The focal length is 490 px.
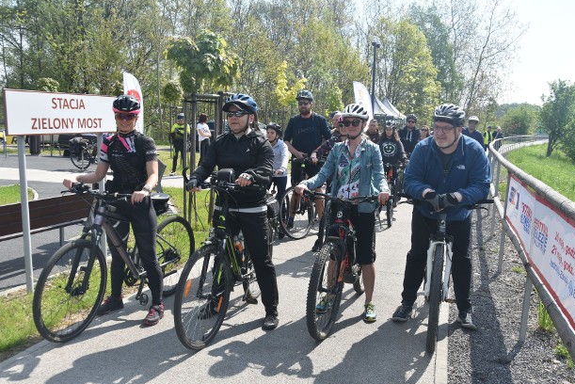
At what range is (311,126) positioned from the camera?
8.09 meters

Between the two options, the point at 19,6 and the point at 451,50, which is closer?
the point at 19,6

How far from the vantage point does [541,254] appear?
3826 mm

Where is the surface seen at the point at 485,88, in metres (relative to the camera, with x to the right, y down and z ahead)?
(22.42, -11.69, 55.96)

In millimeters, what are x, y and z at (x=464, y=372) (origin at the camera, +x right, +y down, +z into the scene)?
(1393, 1419, 3884)

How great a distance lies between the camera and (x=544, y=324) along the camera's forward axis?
185 inches

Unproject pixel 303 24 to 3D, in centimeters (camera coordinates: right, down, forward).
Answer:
(153, -1602, 4724)

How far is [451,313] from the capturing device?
16.8ft

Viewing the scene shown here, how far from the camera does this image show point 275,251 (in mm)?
7305

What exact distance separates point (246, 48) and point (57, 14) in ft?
52.2

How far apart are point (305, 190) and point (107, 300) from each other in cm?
221

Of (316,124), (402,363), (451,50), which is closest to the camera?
(402,363)

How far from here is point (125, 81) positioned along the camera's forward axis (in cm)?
712

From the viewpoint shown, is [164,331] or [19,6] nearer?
[164,331]

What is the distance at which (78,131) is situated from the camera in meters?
5.48

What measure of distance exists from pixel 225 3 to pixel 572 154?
28.8 metres

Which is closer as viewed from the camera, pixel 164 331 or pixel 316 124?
pixel 164 331

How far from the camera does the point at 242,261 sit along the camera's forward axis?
474cm

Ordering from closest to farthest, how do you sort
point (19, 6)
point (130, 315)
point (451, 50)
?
point (130, 315) < point (19, 6) < point (451, 50)

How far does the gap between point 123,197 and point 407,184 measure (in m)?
2.51

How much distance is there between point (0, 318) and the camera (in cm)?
448

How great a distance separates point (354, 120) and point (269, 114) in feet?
83.0

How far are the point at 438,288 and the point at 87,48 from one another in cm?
3562
